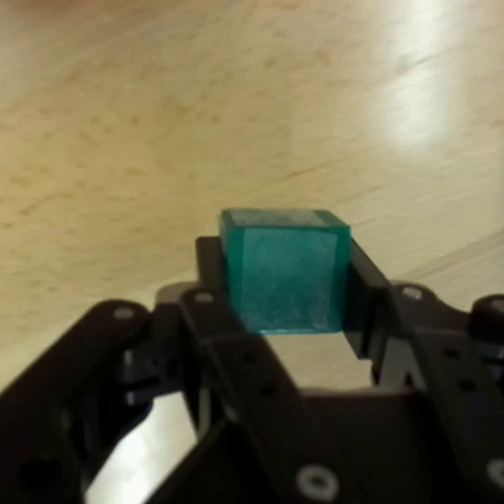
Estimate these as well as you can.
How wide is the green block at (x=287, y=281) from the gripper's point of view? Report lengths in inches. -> About 1.3 in, judging by the image.
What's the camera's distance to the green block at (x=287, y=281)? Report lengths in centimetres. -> Roughly 14.1 cm.
